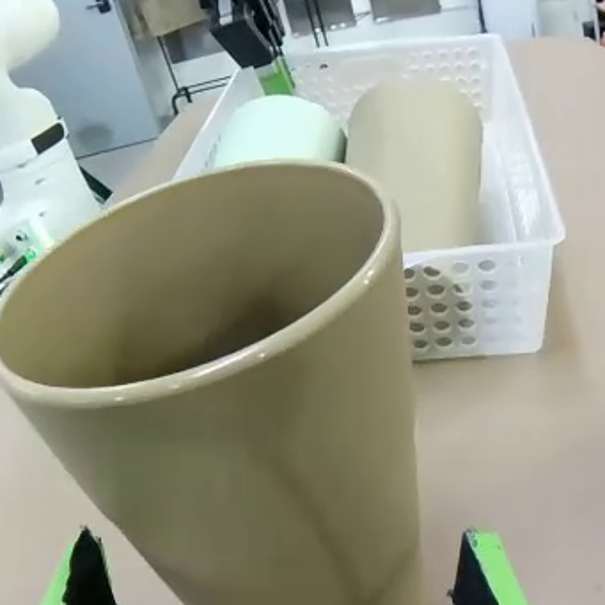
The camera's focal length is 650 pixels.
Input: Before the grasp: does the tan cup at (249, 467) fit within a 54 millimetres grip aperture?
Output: No
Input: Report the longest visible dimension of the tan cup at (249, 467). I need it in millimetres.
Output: 127 millimetres
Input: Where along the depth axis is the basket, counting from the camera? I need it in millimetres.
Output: 281 millimetres
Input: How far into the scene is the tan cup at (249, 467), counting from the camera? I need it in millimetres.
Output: 106 millimetres
